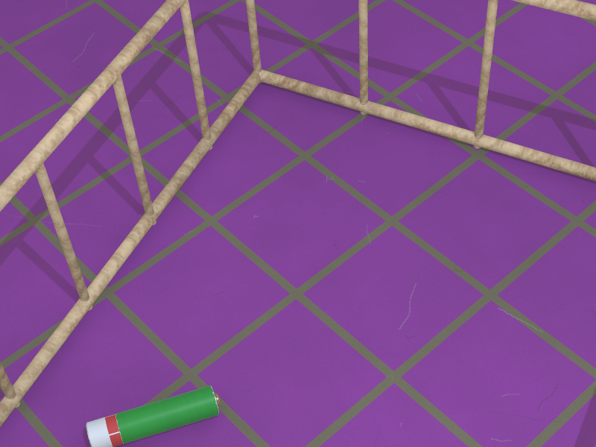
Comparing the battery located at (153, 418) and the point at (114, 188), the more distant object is the point at (114, 188).
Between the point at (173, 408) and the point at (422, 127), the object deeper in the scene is the point at (422, 127).
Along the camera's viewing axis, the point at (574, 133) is 17.4 inches out.
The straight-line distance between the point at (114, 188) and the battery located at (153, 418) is 4.7 inches.
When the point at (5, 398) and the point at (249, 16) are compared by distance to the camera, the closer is the point at (5, 398).
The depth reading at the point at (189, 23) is 15.6 inches.
